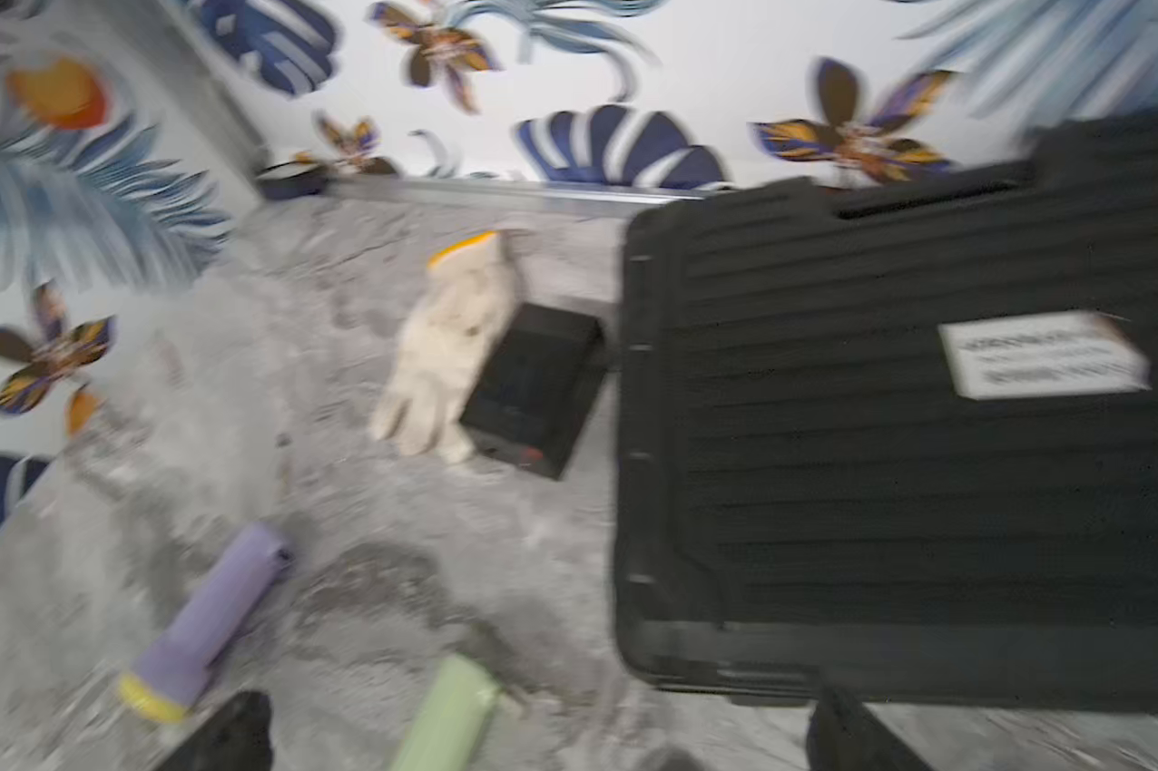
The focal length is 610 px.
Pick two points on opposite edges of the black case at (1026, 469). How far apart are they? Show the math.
Actual span ≈ 26.7 cm
Edge pixels: (1026, 156), (1026, 707)
Span in pixels = 707 - 156 = 551 px
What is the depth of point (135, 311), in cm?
70.6
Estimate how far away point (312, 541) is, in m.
0.45
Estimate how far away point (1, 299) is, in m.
0.60
